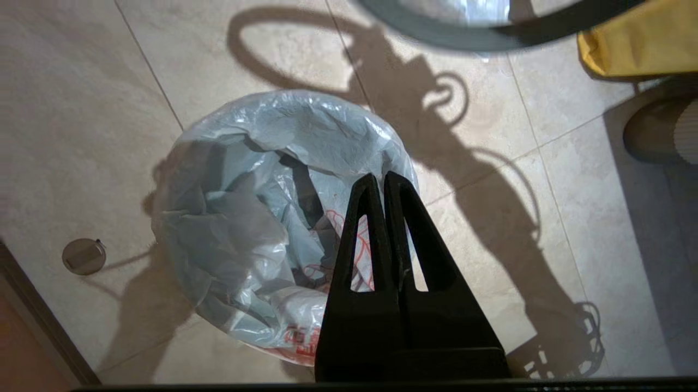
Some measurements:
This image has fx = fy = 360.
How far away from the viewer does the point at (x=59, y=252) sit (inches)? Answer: 21.7 inches
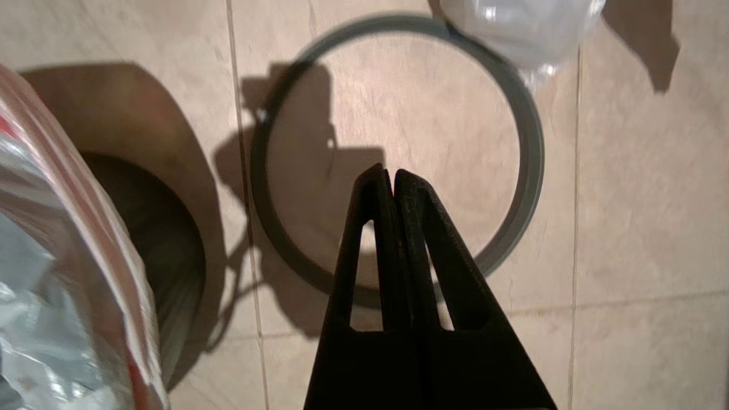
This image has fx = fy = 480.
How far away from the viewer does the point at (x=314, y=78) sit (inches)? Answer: 15.6 inches
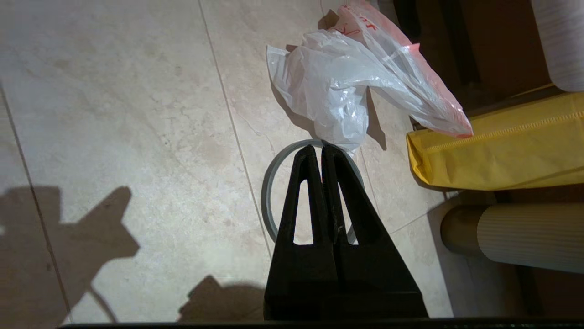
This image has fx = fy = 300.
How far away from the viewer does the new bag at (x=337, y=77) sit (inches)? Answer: 19.8 inches
